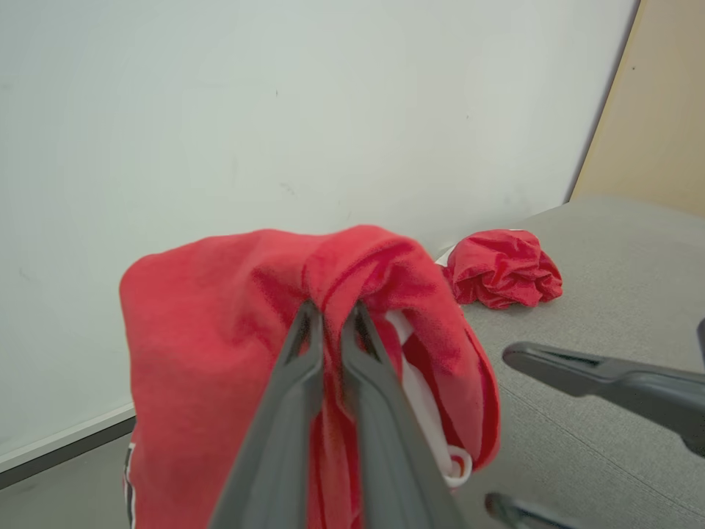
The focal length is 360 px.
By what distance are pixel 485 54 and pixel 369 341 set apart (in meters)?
1.015

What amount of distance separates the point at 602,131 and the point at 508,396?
1463 mm

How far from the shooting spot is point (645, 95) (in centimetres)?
134.2

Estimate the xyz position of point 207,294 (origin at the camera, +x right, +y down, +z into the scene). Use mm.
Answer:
(-54, 11, 130)

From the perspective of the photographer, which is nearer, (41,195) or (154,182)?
(41,195)

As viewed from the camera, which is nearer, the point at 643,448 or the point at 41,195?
the point at 643,448

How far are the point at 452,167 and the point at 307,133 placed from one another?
1.577 feet

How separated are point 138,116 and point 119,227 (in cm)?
16.3

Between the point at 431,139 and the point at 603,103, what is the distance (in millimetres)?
1048

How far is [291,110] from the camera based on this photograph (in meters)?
0.630

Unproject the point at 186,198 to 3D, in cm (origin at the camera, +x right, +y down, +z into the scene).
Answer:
(-26.8, -10.8, 56.5)

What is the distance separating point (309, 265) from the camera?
0.330ft

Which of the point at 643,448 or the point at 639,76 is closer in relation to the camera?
the point at 643,448

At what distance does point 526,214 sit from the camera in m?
1.445

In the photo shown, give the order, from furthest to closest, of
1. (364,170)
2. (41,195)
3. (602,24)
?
(602,24), (364,170), (41,195)

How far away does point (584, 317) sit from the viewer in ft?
1.668

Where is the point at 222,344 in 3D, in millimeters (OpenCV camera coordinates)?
(-43, 26, 115)

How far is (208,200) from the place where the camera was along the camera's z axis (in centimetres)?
59.1

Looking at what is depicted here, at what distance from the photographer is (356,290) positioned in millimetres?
95

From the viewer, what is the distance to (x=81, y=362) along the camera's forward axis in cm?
54.7

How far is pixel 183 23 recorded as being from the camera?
474 mm

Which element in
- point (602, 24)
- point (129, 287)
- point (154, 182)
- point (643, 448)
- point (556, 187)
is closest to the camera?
point (129, 287)

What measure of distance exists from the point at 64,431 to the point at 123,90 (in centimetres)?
57.6
